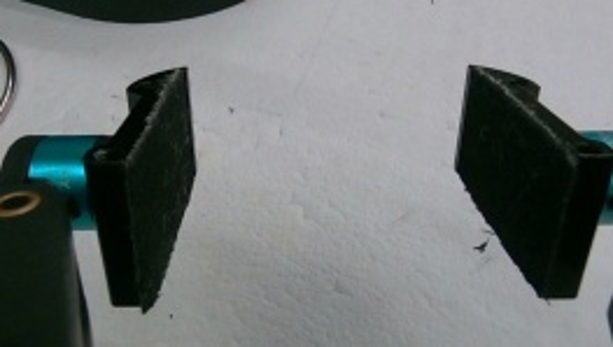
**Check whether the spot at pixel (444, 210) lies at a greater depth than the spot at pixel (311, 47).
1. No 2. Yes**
1

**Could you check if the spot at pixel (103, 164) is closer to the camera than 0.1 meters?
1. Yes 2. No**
1

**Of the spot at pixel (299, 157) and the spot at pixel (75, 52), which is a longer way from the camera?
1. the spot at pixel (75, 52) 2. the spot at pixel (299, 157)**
1

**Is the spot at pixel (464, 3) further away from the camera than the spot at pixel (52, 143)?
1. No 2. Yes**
2

